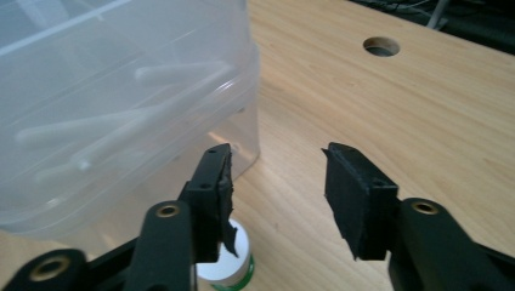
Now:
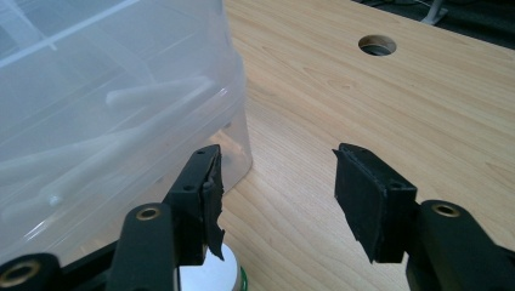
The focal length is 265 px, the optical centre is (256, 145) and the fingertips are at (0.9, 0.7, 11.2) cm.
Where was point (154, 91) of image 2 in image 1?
[178, 71]
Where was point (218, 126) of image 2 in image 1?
[232, 110]
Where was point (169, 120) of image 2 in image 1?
[189, 100]
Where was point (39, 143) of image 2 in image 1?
[74, 111]
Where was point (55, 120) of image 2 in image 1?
[89, 90]
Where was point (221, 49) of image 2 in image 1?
[240, 36]
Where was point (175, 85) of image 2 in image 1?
[197, 67]
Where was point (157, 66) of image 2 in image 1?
[182, 48]
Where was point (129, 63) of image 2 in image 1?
[157, 42]
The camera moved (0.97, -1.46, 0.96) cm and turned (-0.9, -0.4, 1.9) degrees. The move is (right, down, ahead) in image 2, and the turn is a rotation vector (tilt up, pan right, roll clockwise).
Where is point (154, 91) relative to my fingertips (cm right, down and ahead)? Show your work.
In image 1: (178, 71)
Lens distortion: small
Without the rotation = (178, 71) rotated by (0.9, 0.4, -1.9) degrees = (177, 69)
Shift in x = 177 - 154 = 23 px
Pixels from centre = 177 - 256 = -79 px
Depth = (focal length * move right - pixels from centre * move ahead) / shift = (265 * 0.97 - (-79) * 0.96) / 23 = (257.05 - (-75.84)) / 23 = 332.89 / 23 = 14.5 cm
Right of the camera = (x - centre x) * depth / focal length = (154 - 256) * 14.5 / 265 = -5.6 cm
Down from the camera = (y - centre y) * depth / focal length = (91 - 145) * 14.5 / 265 = -3.0 cm
Offset = (right, down, depth) - fingertips = (-5.6, -3.0, 14.5) - (0.9, 0.7, 11.2) = (-6.5, -3.7, 3.3) cm
Between the fingers? no
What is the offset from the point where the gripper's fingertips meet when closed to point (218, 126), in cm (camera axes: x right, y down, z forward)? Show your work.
In image 1: (232, 110)
Lens distortion: small
Without the rotation = (232, 110) rotated by (0.9, 0.4, -1.9) degrees = (233, 107)
Shift in y = 107 - 126 = -19 px
Pixels from centre = 107 - 145 = -38 px
Depth = (focal length * move down - pixels from centre * move ahead) / shift = (265 * (-1.46) - (-38) * 0.96) / (-19) = (-386.9 - (-36.48)) / (-19) = -350.42 / (-19) = 18.4 cm
Right of the camera = (x - centre x) * depth / focal length = (218 - 256) * 18.4 / 265 = -2.6 cm
Down from the camera = (y - centre y) * depth / focal length = (126 - 145) * 18.4 / 265 = -1.3 cm
Offset = (right, down, depth) - fingertips = (-2.6, -1.3, 18.4) - (0.9, 0.7, 11.2) = (-3.5, -2.0, 7.2) cm
Between the fingers? no
